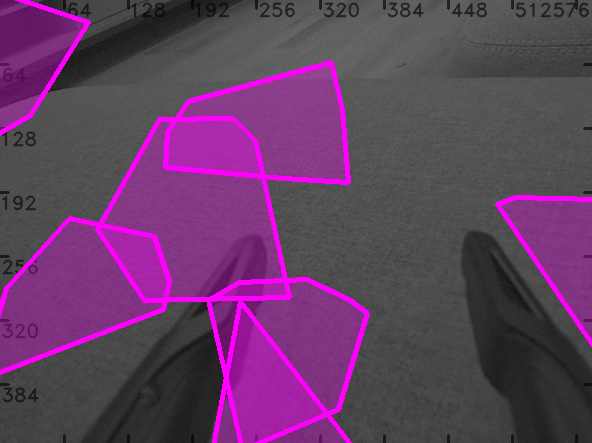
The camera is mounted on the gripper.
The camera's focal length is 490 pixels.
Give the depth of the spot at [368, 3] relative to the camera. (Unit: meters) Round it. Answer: 1.91
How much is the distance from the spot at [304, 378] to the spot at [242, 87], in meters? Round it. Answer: 0.27
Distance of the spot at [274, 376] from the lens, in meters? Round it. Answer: 0.12
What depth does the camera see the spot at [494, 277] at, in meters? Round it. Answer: 0.09
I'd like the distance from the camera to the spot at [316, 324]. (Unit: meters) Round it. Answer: 0.13
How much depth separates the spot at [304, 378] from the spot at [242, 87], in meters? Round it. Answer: 0.23
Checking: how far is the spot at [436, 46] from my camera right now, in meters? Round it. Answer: 1.35
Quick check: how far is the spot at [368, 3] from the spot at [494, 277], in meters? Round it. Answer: 2.04
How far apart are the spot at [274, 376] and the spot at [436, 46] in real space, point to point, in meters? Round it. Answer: 1.40
